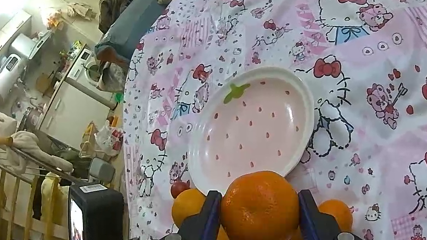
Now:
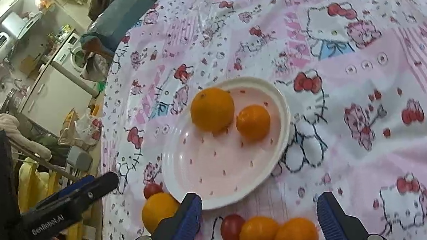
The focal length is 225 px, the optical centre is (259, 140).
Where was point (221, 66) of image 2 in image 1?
[239, 61]
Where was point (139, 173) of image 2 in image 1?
[165, 174]
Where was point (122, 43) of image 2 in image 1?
[136, 50]
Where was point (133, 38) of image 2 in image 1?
[147, 44]
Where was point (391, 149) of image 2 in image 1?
[415, 125]
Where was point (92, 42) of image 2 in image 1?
[106, 51]
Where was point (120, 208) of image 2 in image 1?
[147, 210]
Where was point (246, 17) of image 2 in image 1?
[258, 13]
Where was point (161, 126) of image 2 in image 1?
[184, 126]
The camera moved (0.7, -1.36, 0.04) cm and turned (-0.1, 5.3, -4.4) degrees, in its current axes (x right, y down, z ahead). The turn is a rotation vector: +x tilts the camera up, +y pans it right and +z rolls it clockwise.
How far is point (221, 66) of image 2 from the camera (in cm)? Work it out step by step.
Same point in image 1: (239, 61)
Lens distortion: small
Without the rotation = (239, 61) rotated by (0.1, -5.3, 4.4) degrees = (224, 58)
Disparity in y = 58 - 66 = -8 px, too small to triangulate
Depth: about 37.5 cm
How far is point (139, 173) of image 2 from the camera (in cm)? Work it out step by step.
Same point in image 1: (165, 174)
Lens distortion: too large to triangulate
Depth: about 35.0 cm
